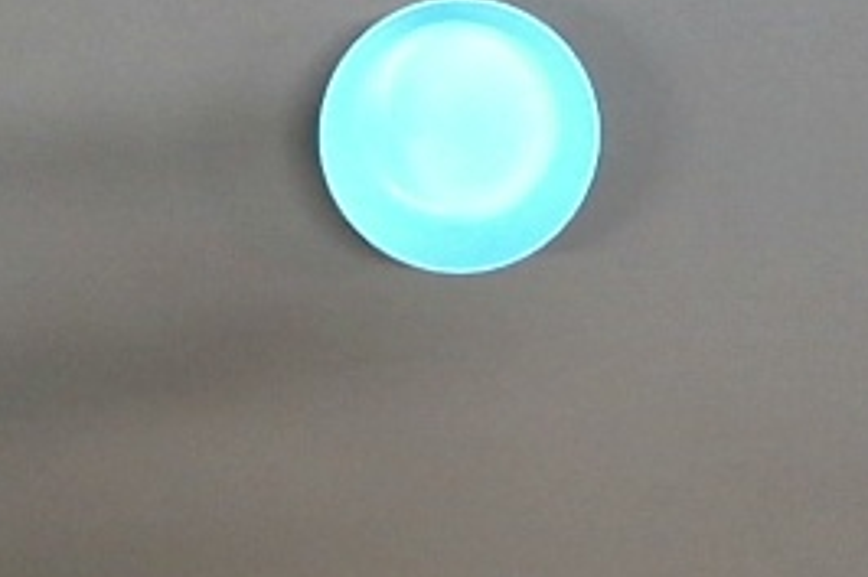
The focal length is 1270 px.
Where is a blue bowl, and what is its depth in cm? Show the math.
Pixel: (461, 132)
Endpoints: (318, 136), (602, 136)
Apparent size = 602 - 318 = 284 px
True size ≈ 12.7 cm
Depth = focal length × true size / apparent size = 1270 × 12.7 / 284 = 56.8 cm
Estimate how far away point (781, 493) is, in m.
0.62
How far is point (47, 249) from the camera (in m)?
0.60
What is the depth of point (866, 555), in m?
0.62
